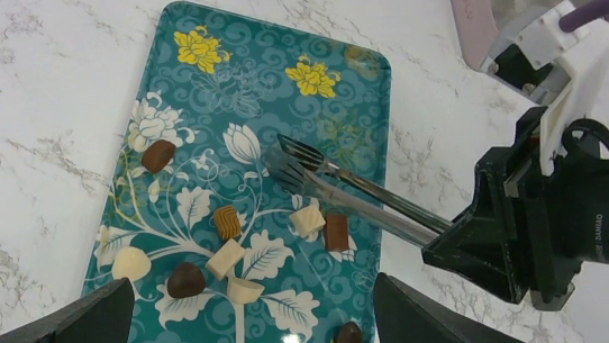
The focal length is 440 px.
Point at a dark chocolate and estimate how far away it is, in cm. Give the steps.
Pixel: (185, 282)
Endpoints: (168, 283), (203, 276)
Size in pixels = sqrt((203 - 168)^2 + (283 - 276)^2) = 36 px
Actual size ≈ 3.1 cm
Depth = focal length * actual size / size in pixels = 440 * 3.1 / 36 = 37.9 cm
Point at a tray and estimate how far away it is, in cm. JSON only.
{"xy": [230, 80], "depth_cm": 47.5}
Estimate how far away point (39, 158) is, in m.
0.417
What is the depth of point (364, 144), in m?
0.483
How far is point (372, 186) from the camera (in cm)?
37.5
